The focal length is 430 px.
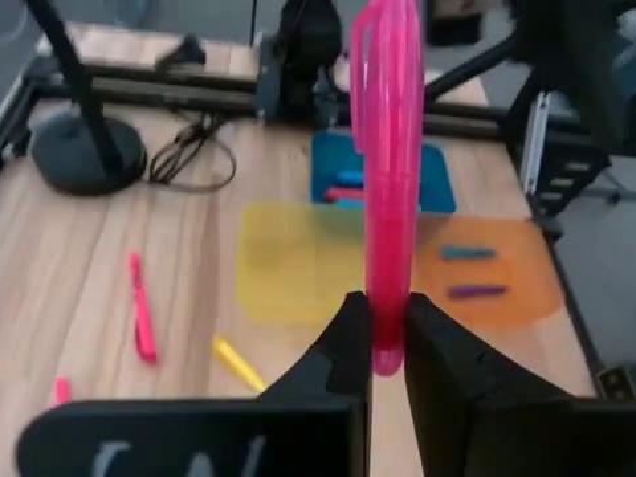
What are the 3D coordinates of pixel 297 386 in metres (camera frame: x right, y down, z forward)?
(-0.003, 0.021, 0.062)

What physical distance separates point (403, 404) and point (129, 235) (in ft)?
1.220

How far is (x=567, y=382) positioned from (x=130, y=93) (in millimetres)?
704

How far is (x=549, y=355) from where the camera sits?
0.506 meters

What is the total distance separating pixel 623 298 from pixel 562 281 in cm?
138.7

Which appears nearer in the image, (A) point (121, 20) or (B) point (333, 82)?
(B) point (333, 82)

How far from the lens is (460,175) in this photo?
667 millimetres

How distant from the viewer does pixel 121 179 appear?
55.3 centimetres

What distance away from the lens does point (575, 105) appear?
0.185 meters

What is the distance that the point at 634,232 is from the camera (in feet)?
6.020

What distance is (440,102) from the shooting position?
29.28 inches

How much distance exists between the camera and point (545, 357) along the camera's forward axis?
19.86 inches

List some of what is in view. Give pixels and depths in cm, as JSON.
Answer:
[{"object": "yellow tray", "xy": [309, 259], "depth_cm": 53.9}, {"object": "pink marker", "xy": [387, 174], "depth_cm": 8.9}]

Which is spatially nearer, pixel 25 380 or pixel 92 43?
pixel 25 380

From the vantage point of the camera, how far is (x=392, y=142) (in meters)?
0.088

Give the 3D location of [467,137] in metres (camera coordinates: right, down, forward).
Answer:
(0.256, -0.174, 0.719)

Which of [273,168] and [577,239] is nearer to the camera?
[273,168]

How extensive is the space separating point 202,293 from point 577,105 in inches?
16.38
